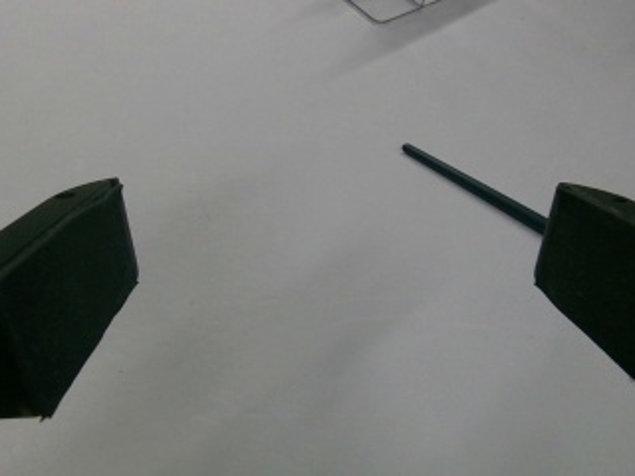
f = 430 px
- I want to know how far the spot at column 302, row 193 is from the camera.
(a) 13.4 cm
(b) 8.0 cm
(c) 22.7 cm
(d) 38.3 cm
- (c) 22.7 cm
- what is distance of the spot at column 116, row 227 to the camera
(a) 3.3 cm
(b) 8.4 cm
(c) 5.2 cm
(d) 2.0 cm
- (b) 8.4 cm
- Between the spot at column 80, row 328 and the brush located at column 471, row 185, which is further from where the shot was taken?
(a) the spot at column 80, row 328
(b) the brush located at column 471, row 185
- (b) the brush located at column 471, row 185
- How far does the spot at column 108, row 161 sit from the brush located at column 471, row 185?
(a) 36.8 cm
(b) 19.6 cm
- (b) 19.6 cm
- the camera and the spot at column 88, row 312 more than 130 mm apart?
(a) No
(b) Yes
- (a) No
